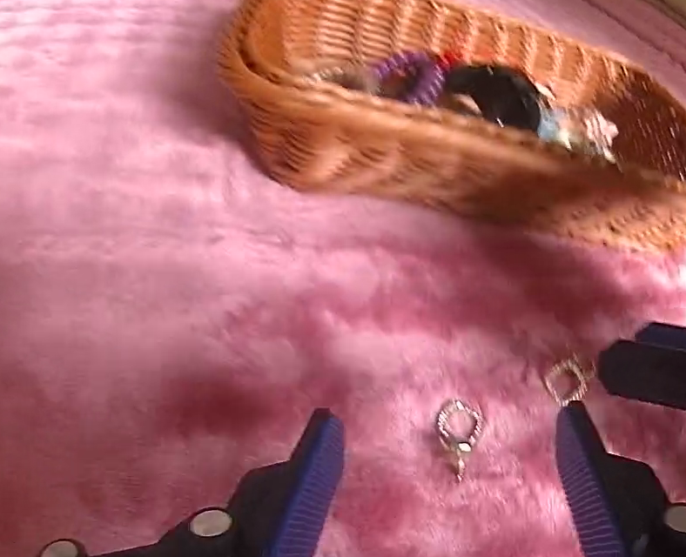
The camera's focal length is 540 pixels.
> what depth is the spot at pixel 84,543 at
I'd estimate 112 millimetres.
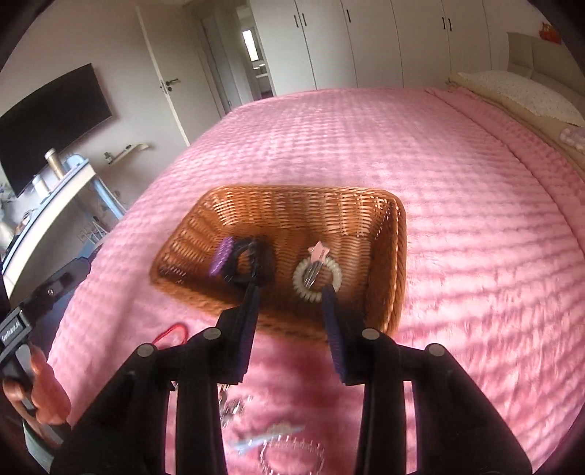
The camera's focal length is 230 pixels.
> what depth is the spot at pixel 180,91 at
I'd estimate 1711 millimetres.
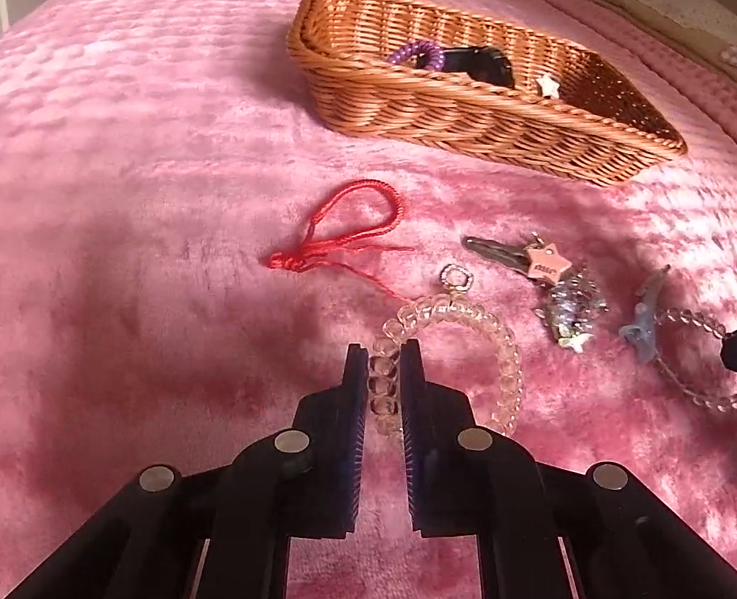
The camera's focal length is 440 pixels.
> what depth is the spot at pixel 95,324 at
I'd estimate 145 millimetres.
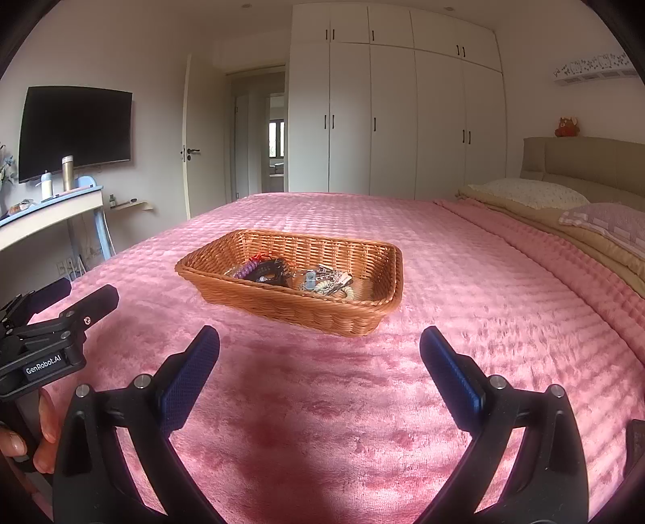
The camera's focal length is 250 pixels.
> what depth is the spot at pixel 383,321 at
I'd estimate 294 millimetres.
